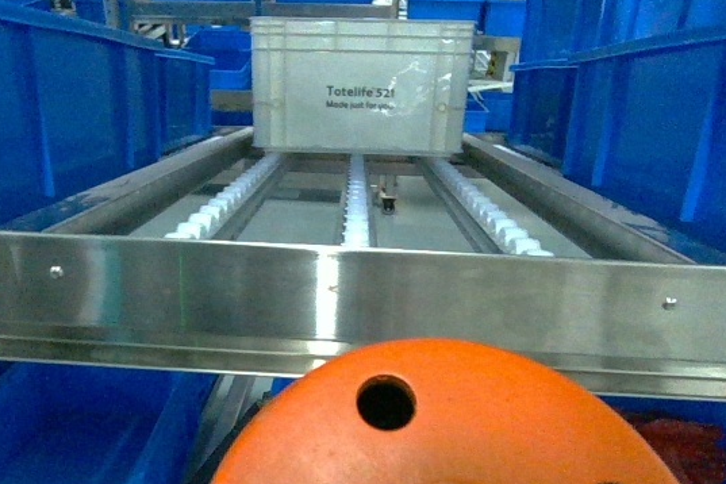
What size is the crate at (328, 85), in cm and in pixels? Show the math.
Physical size: about 37.4 cm
Endpoints: (252, 83), (465, 89)
Size in the image = sqrt((465 - 252)^2 + (89 - 83)^2) = 213 px
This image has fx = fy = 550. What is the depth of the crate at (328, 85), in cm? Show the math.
Depth = focal length * physical size / size in the image = 550 * 37.4 / 213 = 96.6 cm
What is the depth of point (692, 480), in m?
0.87
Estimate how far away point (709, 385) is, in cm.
37.0
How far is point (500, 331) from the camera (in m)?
0.36
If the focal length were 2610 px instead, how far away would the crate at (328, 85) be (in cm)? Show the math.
Depth = focal length * physical size / size in the image = 2610 * 37.4 / 213 = 458.3 cm
